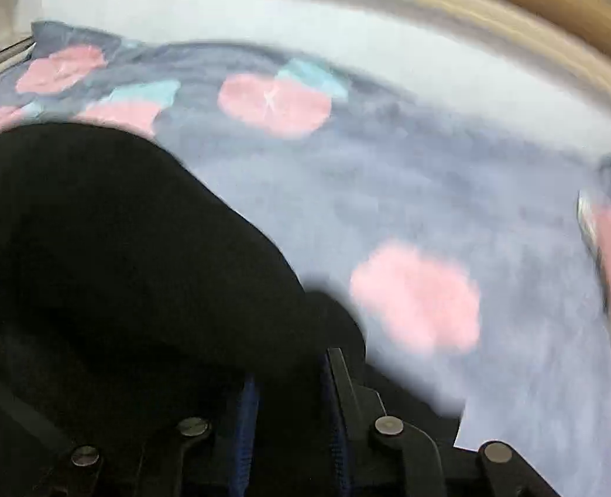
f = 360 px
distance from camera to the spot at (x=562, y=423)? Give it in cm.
31.0 cm, roughly.

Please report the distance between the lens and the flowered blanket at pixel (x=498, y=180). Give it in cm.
Close to 57.0 cm.

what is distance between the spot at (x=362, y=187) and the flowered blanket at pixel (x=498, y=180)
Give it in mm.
Around 262 mm, point to point.

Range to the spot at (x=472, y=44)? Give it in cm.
54.6 cm from the camera.

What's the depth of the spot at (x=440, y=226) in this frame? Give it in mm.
Looks like 501 mm.

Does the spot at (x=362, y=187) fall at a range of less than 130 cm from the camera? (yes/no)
yes

